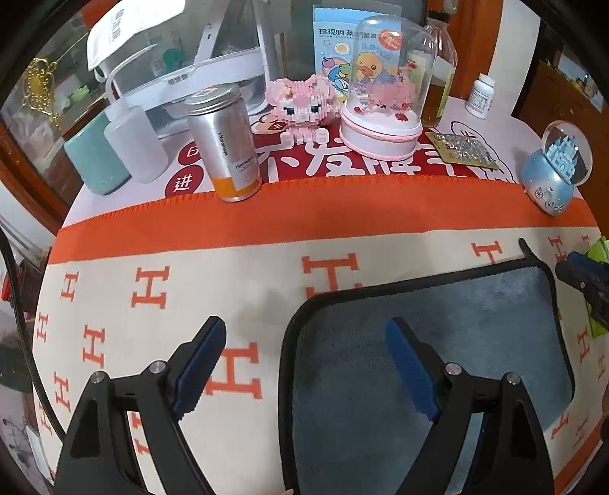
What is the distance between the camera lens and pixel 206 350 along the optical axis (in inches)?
3.40

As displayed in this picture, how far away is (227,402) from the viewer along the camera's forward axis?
0.15 m

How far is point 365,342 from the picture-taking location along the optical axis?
0.508 ft

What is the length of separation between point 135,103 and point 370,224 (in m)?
0.37

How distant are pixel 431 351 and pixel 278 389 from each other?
0.11 meters

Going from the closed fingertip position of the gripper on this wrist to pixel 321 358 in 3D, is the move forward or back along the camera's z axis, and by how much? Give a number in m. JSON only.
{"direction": "forward", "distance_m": 0.021}

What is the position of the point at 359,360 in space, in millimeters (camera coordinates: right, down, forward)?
(39, 71, 149)

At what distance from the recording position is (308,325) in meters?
0.16

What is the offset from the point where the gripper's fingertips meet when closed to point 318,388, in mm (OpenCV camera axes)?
(10, 54, 12)

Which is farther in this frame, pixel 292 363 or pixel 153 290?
pixel 153 290

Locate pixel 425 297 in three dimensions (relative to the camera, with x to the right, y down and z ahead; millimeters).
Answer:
(97, 31, 165)

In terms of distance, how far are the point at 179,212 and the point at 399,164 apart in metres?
0.26

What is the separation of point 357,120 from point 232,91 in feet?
0.47

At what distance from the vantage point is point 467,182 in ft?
0.77

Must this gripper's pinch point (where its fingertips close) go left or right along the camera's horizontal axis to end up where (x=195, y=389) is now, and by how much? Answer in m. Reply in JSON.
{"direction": "left", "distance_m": 0.040}

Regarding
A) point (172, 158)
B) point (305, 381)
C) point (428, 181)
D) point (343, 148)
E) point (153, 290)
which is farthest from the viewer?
point (172, 158)

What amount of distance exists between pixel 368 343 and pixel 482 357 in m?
0.10

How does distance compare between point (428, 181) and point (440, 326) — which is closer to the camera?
point (440, 326)

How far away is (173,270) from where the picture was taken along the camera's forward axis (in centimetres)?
20.0

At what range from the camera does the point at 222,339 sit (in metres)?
0.10

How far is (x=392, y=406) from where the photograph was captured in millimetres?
131

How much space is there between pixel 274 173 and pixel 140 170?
0.19m

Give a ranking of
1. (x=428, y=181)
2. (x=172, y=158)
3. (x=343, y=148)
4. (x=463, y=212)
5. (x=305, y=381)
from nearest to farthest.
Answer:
(x=305, y=381), (x=463, y=212), (x=428, y=181), (x=343, y=148), (x=172, y=158)

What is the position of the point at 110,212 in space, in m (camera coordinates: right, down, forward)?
(-0.279, -0.065, 0.249)

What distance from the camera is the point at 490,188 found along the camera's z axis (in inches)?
9.04

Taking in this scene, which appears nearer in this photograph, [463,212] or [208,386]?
[208,386]

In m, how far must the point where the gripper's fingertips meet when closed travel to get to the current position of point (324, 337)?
0.04
